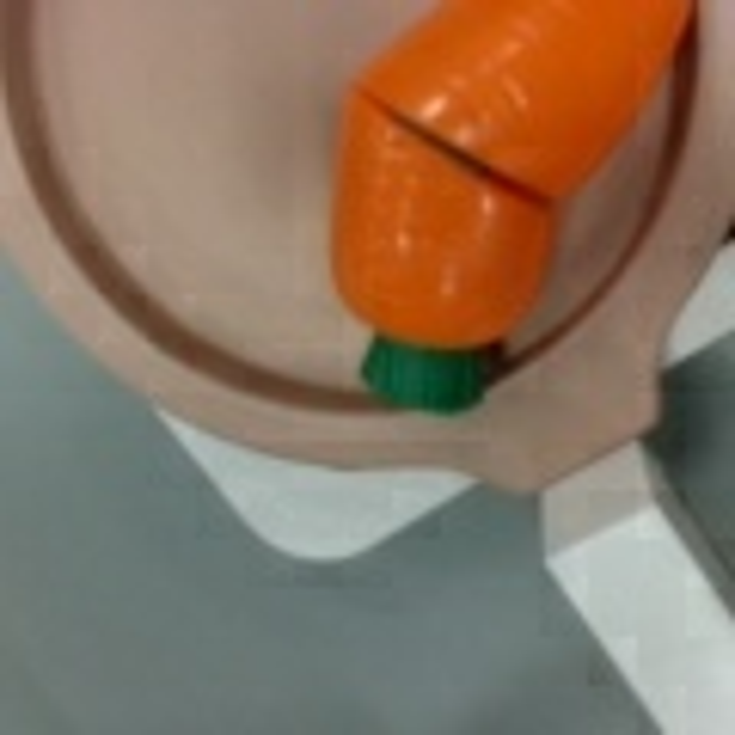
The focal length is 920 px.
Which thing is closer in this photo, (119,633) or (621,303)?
(621,303)

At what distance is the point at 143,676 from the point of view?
0.259 meters

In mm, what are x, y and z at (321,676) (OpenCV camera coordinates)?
(-20, 75, 251)

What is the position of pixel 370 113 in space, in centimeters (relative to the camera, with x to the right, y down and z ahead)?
(-0.4, -3.8, 12.6)

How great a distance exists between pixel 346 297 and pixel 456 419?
35mm

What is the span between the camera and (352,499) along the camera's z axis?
0.193 m

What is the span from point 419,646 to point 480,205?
0.485 ft

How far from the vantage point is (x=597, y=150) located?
0.131 m

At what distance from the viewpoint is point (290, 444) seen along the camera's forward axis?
171mm

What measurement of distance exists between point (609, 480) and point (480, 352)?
0.100 feet

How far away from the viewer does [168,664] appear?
0.256m

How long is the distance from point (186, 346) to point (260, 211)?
2.9 cm

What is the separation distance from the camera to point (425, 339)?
0.139m

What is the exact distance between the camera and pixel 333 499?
7.64 inches

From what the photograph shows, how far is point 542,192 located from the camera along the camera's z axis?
0.131m

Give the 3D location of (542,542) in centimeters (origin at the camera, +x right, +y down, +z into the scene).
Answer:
(3.6, 3.6, 22.8)

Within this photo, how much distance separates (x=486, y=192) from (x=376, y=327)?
2.8 cm

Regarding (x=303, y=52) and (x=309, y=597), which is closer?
(x=303, y=52)

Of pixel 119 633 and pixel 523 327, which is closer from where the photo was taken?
pixel 523 327

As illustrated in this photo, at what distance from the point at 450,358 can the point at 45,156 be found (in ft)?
0.268

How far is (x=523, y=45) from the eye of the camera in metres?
0.122

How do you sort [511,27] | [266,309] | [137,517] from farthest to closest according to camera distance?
1. [137,517]
2. [266,309]
3. [511,27]

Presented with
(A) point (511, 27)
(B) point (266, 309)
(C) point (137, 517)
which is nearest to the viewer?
(A) point (511, 27)
